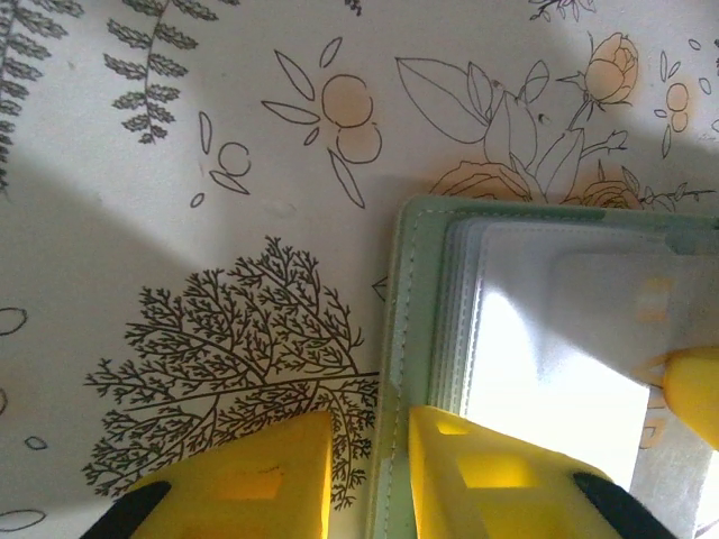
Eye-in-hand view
The spot at pixel 592,27 vs the spot at pixel 28,74, which is nearer the lens?
a. the spot at pixel 28,74
b. the spot at pixel 592,27
Answer:
a
Order the spot at pixel 645,257 and the spot at pixel 27,299 by distance to the camera: which is closest?
a. the spot at pixel 27,299
b. the spot at pixel 645,257
Answer:
a
Hey, which is nearer the camera, the spot at pixel 553,484 or the spot at pixel 255,247?
a. the spot at pixel 255,247
b. the spot at pixel 553,484
Answer:
b
Give me the range from the camera to the spot at pixel 206,99.
a. 5 cm
b. 8 cm
c. 2 cm
d. 3 cm
Answer:
b
Measure the straight-line distance from the spot at pixel 592,27 to the spot at pixel 206,99.
a. 16 cm
b. 9 cm
Answer:
b
